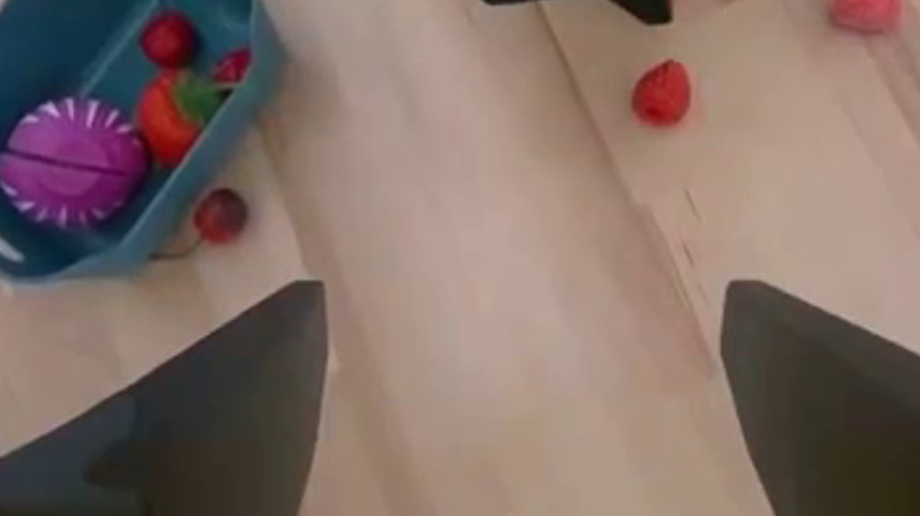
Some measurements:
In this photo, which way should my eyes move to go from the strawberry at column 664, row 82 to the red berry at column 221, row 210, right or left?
Left.
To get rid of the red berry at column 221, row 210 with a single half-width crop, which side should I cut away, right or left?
Left.
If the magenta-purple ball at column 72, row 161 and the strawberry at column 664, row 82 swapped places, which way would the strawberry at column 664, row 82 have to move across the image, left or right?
Left.
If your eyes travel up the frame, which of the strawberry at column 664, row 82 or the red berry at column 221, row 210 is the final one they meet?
The strawberry.
